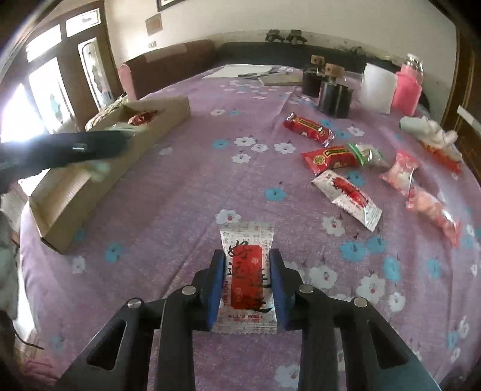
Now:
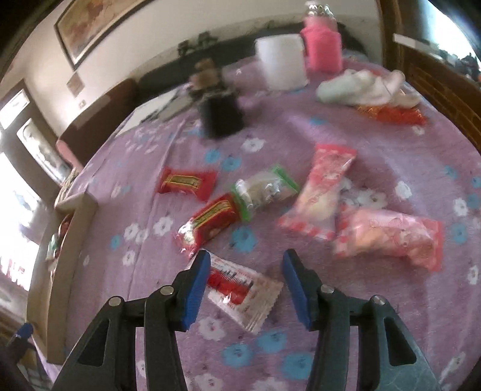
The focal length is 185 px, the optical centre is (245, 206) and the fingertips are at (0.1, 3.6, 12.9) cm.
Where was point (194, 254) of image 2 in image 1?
[320, 172]
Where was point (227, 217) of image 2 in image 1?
[349, 159]
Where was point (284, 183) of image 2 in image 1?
[381, 158]
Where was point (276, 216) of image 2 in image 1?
[376, 173]
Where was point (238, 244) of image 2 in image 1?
[352, 179]
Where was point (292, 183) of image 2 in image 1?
[386, 160]
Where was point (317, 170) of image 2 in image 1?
[400, 160]
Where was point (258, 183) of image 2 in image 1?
[370, 149]
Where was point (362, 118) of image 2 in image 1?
[424, 150]
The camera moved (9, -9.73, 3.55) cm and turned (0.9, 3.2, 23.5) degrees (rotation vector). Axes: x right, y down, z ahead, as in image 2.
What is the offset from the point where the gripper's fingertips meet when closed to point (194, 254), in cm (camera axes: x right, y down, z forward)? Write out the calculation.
In image 1: (320, 172)
Lens distortion: small
With the camera's turn undone = (320, 172) rotated by (-0.9, -3.2, -23.5) degrees = (290, 151)
Shift in y = 151 - 254 = -103 px
Pixels from centre = 151 - 206 = -55 px
Depth = (focal length * move down - pixels from centre * move ahead) / shift = (185 * (-9.73) - (-55) * 3.55) / (-103) = (-1800.05 - (-195.25)) / (-103) = -1604.8 / (-103) = 15.6 cm
Right of the camera ≈ -4.5 cm
Down from the camera ≈ 4.2 cm
From the fingertips = (right, down, depth) - fingertips = (-4.5, 4.2, 15.6) - (0.1, 3.6, 12.9) = (-4.6, 0.6, 2.7) cm
Would the fingertips close on that exact spot? no
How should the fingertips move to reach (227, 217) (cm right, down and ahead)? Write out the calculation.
In image 1: (349, 159)
Lens distortion: too large to triangulate
Depth by eye ≈ 14.7 cm
Right of the camera = (x - centre x) * depth / focal length = (227 - 245) * 14.7 / 185 = -1.4 cm
Down from the camera = (y - centre y) * depth / focal length = (217 - 206) * 14.7 / 185 = 0.9 cm
From the fingertips = (right, down, depth) - fingertips = (-1.4, 0.9, 14.7) - (0.1, 3.6, 12.9) = (-1.5, -2.7, 1.8) cm
Would the fingertips close on that exact spot? no
